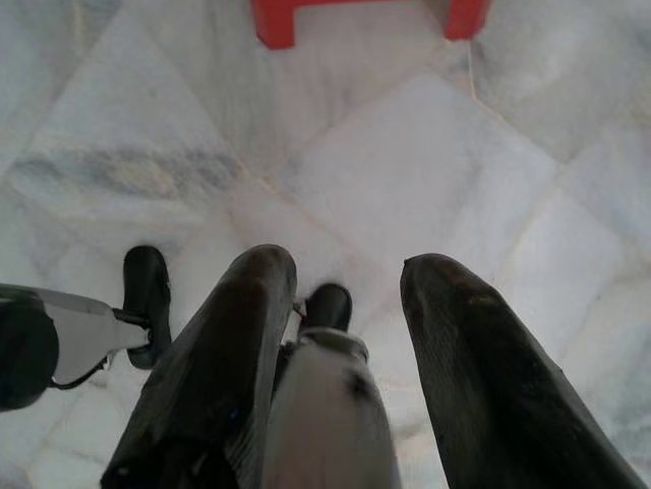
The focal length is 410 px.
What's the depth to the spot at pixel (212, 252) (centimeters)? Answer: It's about 65.7 cm away.
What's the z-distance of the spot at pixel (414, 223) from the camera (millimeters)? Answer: That's 630 mm.
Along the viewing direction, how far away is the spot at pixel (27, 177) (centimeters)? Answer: About 68.0 cm from the camera.
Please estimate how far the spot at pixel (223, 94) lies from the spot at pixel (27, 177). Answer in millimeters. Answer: Close to 357 mm.
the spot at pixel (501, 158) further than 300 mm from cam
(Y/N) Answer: Y.
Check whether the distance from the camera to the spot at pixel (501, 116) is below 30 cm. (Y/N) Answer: N.
